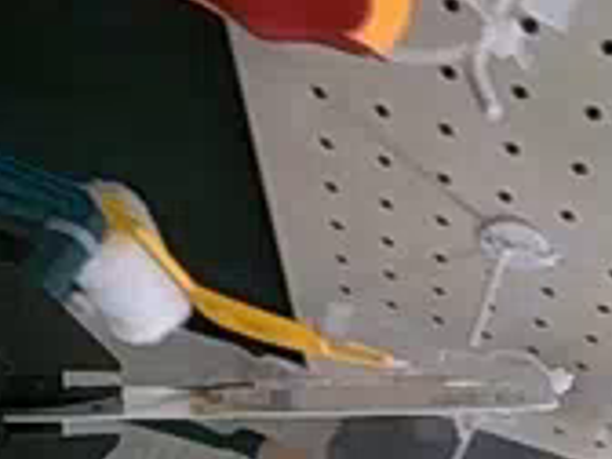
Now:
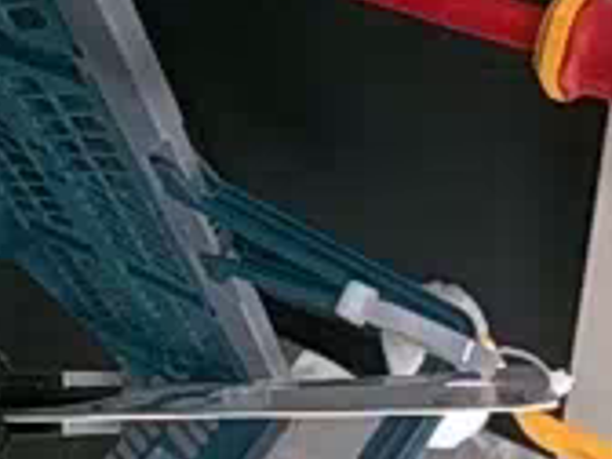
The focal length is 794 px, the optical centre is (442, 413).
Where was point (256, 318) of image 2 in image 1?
out of view
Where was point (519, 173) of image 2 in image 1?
[184, 77]
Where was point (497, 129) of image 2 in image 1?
[151, 34]
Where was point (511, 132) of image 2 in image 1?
[164, 37]
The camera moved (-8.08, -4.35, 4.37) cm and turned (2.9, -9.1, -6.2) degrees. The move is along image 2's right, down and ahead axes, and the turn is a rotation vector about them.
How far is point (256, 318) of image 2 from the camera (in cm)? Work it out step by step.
Same point in image 1: out of view, so can't triangulate
Depth by eye ≈ 34.2 cm
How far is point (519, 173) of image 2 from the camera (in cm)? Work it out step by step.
Same point in image 1: (184, 77)
Lens distortion: small
With the camera's turn undone = (184, 77) rotated by (-2.9, 9.1, 6.2) degrees = (354, 116)
Shift in x = 354 - 519 = -165 px
Pixels from centre = 354 - 442 = -88 px
Depth = (focal length · move right - pixels from centre · move ahead) / shift = (794 · (-8.08) - (-88) · 4.37) / (-165) = (-6415.52 - (-384.56)) / (-165) = -6030.96 / (-165) = 36.6 cm
